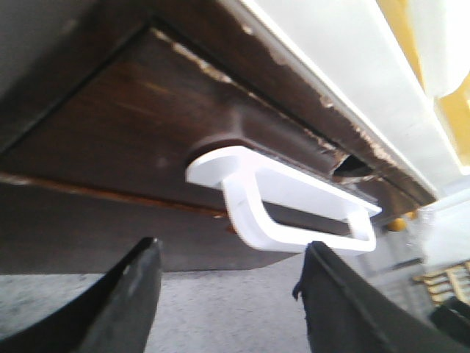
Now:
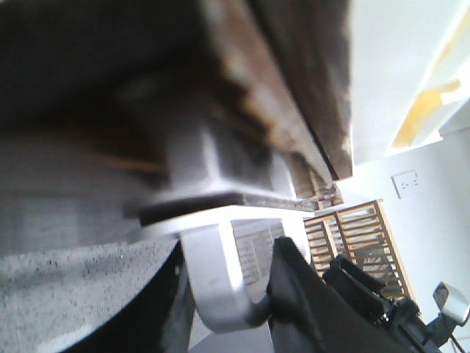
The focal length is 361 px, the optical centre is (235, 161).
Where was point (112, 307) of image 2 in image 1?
[221, 328]
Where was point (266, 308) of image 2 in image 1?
on the gripper
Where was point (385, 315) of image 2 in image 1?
out of view
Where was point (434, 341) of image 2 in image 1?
out of view
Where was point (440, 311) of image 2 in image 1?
out of view
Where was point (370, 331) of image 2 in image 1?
on the gripper
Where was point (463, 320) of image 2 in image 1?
out of view
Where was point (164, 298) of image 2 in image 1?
on the gripper
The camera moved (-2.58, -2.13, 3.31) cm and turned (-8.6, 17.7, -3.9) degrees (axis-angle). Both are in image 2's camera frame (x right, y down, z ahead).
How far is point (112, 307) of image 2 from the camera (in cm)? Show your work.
Match in image 1: (221, 328)
Lens distortion: small
Without the rotation = (221, 328) rotated by (8.6, -17.7, 3.9) degrees = (98, 269)
Parallax in y = 269 - 307 = -38 px
Pixels from centre = 269 - 161 = 108 px
Depth = (focal length × move down - pixels from centre × move ahead) / parallax = (361 × (-2.13) - 108 × 3.31) / (-38) = (-768.93 - 357.48) / (-38) = -1126.41 / (-38) = 29.6 cm
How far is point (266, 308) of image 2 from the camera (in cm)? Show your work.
Match in image 1: it moves with the camera, so can't triangulate
Depth ≈ 9.8 cm
